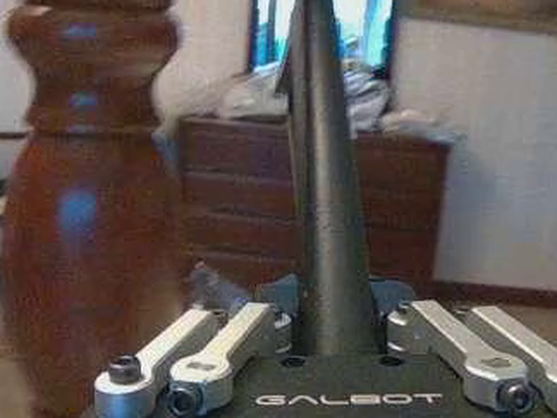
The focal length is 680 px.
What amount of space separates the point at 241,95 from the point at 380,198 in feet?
2.45

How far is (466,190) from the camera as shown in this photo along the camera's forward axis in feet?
11.20

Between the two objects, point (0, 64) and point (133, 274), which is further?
point (0, 64)

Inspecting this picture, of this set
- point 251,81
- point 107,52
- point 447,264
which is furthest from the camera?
point 447,264

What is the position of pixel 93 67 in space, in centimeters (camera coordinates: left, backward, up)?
(7.5, -27.3, 5.8)

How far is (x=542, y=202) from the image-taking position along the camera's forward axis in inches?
134.56

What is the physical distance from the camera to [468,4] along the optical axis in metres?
3.17

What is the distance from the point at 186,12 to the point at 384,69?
99.3 cm

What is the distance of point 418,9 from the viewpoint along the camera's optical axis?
3179 mm

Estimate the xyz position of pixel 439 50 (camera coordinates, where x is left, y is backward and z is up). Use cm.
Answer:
(-78.6, -323.4, 77.3)

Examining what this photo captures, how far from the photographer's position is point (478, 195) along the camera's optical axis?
134.67 inches

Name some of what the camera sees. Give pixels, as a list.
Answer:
- hanger [313, 88]

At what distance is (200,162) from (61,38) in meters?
2.66

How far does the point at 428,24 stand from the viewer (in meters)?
3.20

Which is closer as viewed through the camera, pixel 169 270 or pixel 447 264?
pixel 169 270

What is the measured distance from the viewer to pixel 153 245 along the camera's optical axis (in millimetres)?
308

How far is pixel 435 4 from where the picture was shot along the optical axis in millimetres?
3171

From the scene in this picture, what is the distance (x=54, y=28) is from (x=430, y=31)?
3.16m
